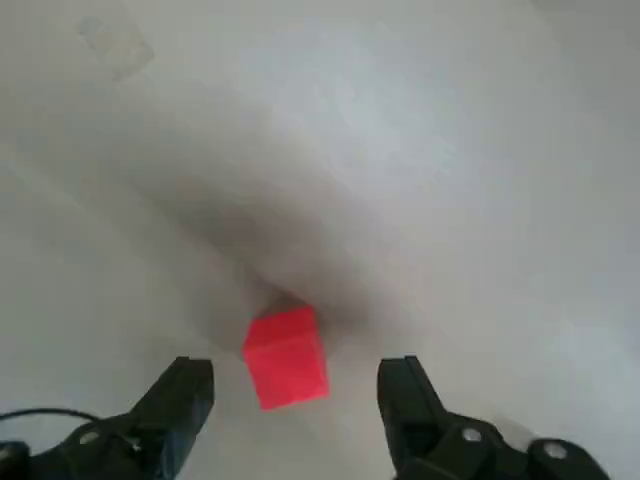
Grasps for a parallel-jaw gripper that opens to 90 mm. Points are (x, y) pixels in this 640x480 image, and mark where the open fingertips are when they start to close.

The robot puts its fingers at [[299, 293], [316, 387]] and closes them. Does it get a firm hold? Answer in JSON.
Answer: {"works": true}

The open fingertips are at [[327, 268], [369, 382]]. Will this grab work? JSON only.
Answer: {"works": false, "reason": "misses"}

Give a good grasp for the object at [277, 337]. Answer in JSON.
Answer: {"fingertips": [[237, 359], [339, 333]]}

